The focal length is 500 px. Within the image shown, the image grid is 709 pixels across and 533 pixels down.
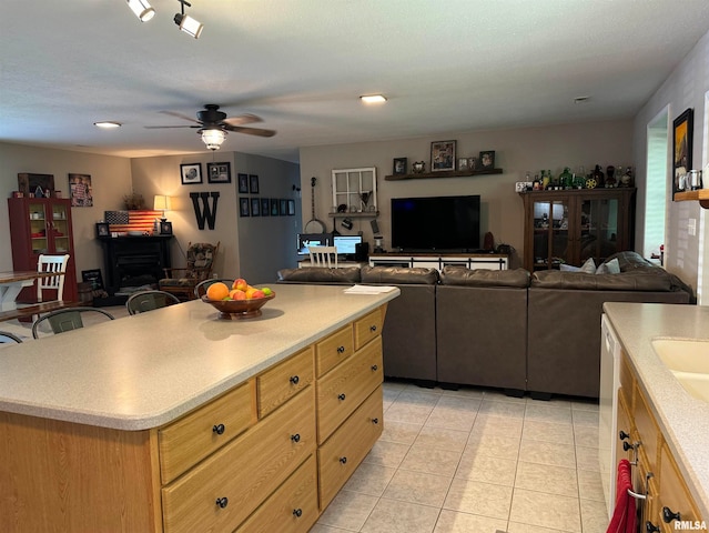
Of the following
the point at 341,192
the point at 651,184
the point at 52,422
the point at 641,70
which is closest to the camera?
the point at 52,422

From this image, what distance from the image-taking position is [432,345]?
12.4 feet

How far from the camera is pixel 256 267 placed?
28.5ft

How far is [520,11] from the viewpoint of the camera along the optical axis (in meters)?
2.75

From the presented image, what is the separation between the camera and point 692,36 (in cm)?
319

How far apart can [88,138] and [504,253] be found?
224 inches

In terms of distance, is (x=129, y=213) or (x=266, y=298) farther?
(x=129, y=213)

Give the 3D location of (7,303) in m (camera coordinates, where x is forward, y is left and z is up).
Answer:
(4.93, 3.45, -0.37)

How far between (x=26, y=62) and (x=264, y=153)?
5227 millimetres

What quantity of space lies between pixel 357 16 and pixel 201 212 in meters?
6.14

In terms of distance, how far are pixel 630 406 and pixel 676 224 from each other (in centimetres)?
288

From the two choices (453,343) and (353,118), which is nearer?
(453,343)

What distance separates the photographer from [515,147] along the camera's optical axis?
679cm

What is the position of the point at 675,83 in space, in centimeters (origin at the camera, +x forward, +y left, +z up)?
(394, -255, 145)

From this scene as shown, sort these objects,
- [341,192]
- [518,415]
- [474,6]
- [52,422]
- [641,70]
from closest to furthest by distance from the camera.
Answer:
[52,422] → [474,6] → [518,415] → [641,70] → [341,192]

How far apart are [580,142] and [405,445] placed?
520cm

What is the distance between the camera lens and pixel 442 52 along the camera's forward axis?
3404mm

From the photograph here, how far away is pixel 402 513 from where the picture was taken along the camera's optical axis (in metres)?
2.29

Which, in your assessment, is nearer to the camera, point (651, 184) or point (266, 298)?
point (266, 298)

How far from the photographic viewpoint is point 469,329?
143 inches

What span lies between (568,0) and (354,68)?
1.58 m

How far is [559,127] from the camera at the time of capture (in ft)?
21.6

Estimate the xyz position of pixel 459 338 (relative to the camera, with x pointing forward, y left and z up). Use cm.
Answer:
(368, -78, -53)
